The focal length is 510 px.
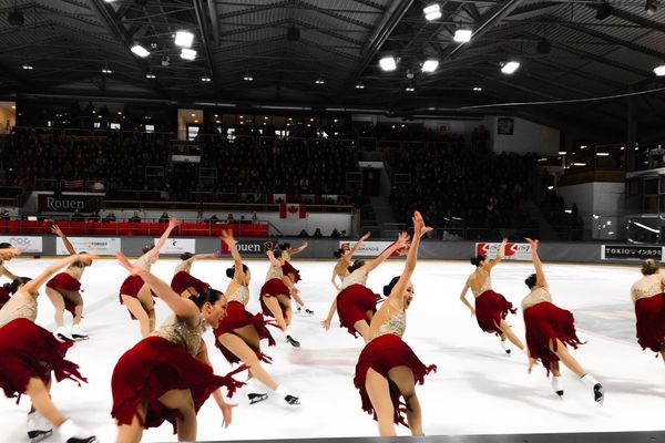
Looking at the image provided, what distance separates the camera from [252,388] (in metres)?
5.21

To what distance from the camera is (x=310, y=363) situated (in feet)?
21.5

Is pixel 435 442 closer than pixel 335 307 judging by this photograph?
Yes

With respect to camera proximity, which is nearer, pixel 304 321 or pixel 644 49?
pixel 304 321

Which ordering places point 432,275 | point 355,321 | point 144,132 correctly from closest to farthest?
point 355,321, point 432,275, point 144,132

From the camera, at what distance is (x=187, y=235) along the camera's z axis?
22.5 m

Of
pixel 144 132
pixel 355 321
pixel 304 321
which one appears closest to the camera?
pixel 355 321

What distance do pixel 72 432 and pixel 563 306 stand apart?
10.4m

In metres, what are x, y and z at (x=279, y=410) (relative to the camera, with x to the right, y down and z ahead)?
(-0.50, 1.79, 4.85)

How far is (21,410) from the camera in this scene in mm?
4762

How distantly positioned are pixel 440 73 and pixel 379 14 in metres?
9.07

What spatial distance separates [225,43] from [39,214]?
12.1 m

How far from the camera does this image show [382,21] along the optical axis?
20.0 meters

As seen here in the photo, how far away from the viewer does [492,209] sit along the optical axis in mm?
28047

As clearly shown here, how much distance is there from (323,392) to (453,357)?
8.05 ft

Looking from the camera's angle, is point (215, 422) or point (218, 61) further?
point (218, 61)

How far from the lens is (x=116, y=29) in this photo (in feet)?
64.0

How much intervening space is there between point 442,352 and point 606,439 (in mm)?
6017

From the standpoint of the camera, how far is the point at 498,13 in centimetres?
1753

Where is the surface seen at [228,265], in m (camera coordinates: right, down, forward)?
(-3.81, 1.61, 18.81)

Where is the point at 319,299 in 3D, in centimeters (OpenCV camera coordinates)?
(-29, 179, 1172)

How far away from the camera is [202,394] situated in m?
3.02

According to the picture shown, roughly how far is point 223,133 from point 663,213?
25998 mm
